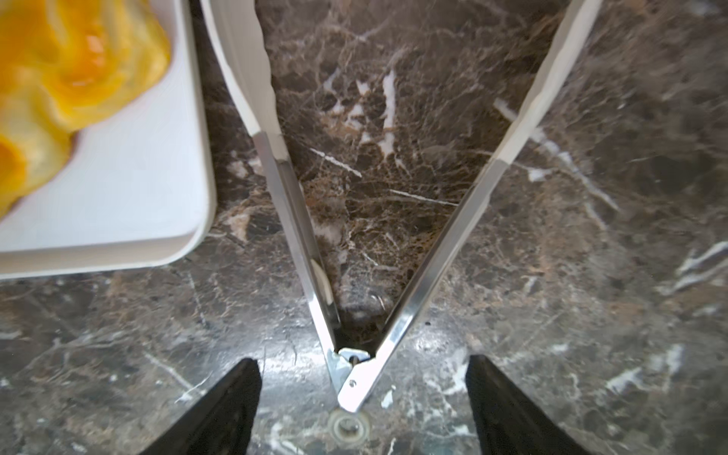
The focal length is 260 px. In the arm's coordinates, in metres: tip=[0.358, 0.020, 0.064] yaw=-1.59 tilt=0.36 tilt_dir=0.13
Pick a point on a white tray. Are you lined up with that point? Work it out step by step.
White tray: pixel (125, 211)
Going straight down, the gripper lands at: (366, 308)
Error right in the image ≈ -0.133 m
Error up in the image ≈ 0.051 m
Image right, in the arm's axes = (cos(yaw), sin(yaw)) = (cos(-1.59), sin(-1.59)) = (-0.019, -1.000)
Image up, in the arm's axes = (-sin(yaw), cos(yaw)) = (1.000, -0.019)
Move = error right × image right + error up × image up = -0.133 × (-0.019, -1.000) + 0.051 × (1.000, -0.019) = (0.054, 0.132) m
New position = tip + move = (0.358, 0.020) + (0.054, 0.132) = (0.412, 0.152) m
Distance to move = √(0.054² + 0.132²) = 0.143 m
Lined up (within 0.02 m)? 0.143 ≥ 0.02, so no
